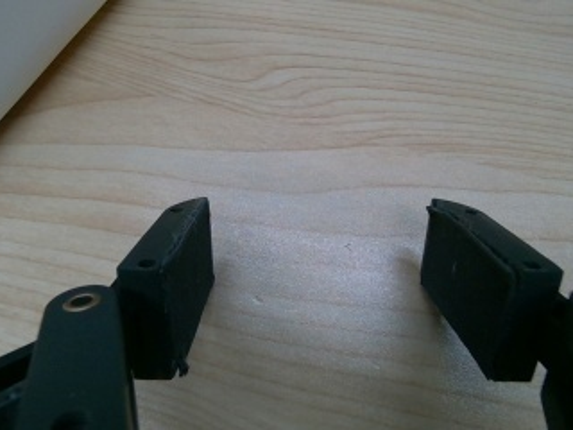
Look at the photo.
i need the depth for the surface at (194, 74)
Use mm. 146 mm.
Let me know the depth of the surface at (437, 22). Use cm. 15.9 cm.
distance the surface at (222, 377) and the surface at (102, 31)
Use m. 0.143 m.
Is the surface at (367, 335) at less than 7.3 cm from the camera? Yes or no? No.
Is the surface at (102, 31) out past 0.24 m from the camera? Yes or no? No.
